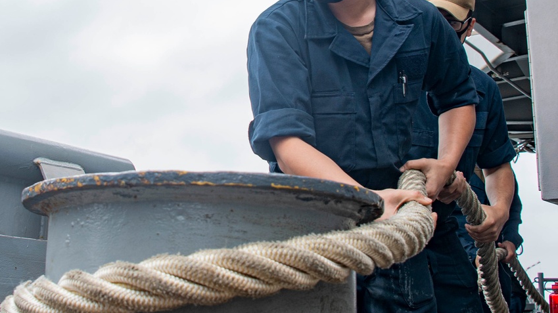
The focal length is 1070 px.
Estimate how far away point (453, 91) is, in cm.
274.5
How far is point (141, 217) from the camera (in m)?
1.673
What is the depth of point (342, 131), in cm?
245.9
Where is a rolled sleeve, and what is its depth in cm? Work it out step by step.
Position in the image: (277, 84)
Edge pixels: (272, 159), (273, 12)
Apparent size = √((273 - 272)² + (159 - 12)²) = 147 px
Real size ≈ 33.0 cm
Distance = focal length · real size / apparent size = 1070 · 33.0 / 147 = 240.2 cm
